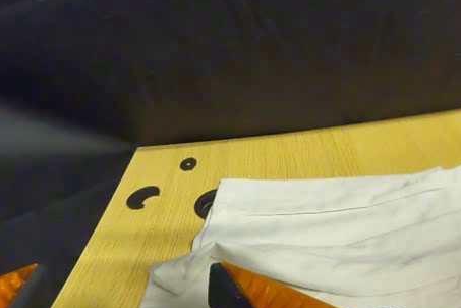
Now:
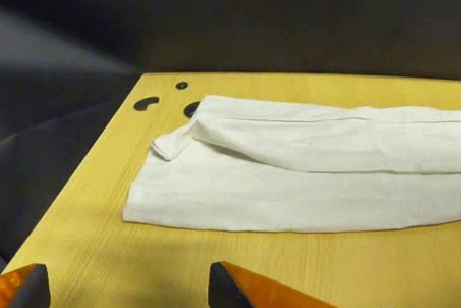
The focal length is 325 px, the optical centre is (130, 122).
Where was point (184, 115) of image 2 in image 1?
[196, 214]
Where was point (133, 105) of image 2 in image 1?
[127, 200]
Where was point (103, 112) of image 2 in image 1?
[91, 202]
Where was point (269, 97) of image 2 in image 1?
[309, 171]
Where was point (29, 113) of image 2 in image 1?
[0, 207]
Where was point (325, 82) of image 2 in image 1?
[374, 135]
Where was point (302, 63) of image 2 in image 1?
[344, 115]
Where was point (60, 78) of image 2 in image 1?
[30, 163]
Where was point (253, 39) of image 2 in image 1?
[280, 92]
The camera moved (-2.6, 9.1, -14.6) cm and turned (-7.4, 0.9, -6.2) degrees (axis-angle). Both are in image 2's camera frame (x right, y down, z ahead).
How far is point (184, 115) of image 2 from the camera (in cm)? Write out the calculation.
Match in image 1: (196, 214)
Lens distortion: too large to triangulate
Estimated depth ~ 50.6 cm
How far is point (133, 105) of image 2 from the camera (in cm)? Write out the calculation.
Match in image 1: (127, 200)
Lens distortion: too large to triangulate
Estimated depth ~ 56.7 cm
